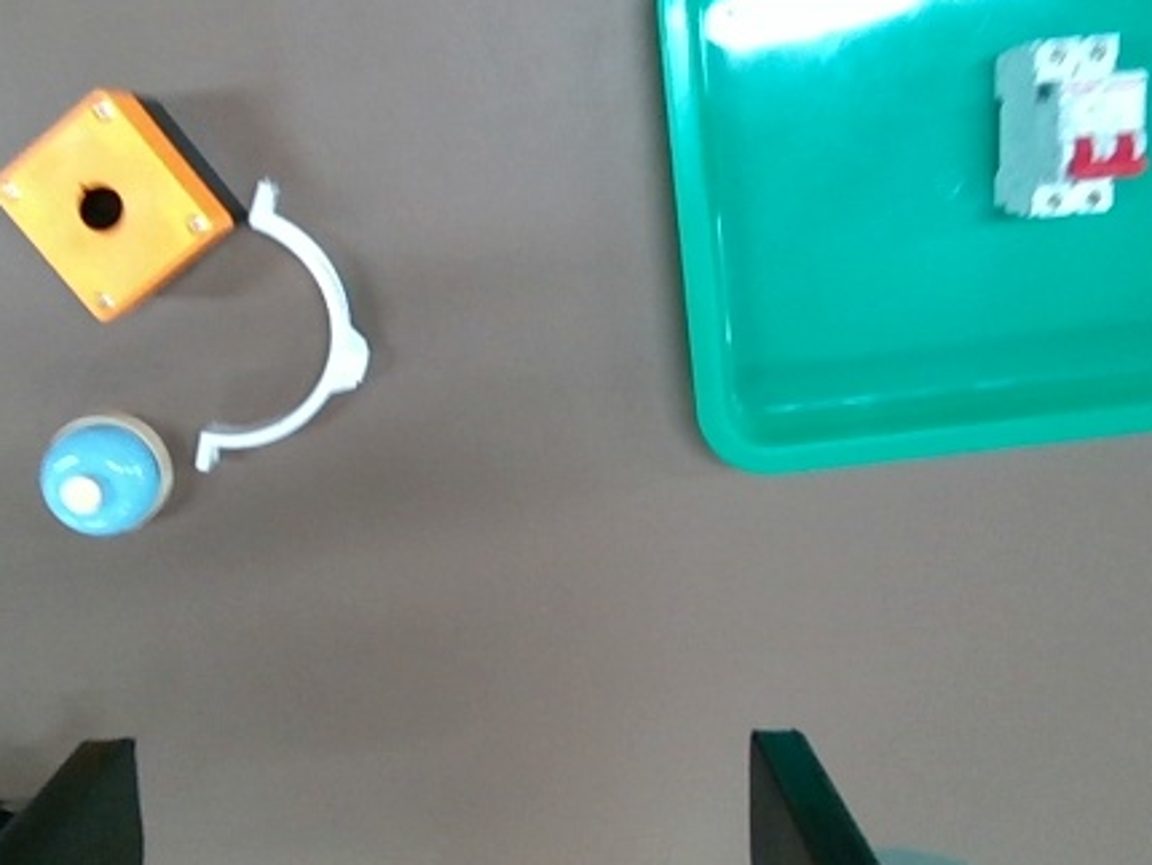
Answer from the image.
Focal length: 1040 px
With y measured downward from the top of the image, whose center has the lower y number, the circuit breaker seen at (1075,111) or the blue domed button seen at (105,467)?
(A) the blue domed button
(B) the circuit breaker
B
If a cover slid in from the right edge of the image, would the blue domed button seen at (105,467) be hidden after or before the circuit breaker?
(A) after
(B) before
A
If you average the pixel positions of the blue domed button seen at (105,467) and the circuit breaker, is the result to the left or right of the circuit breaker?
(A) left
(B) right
A
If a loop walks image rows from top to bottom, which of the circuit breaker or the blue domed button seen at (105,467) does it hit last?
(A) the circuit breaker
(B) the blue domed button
B
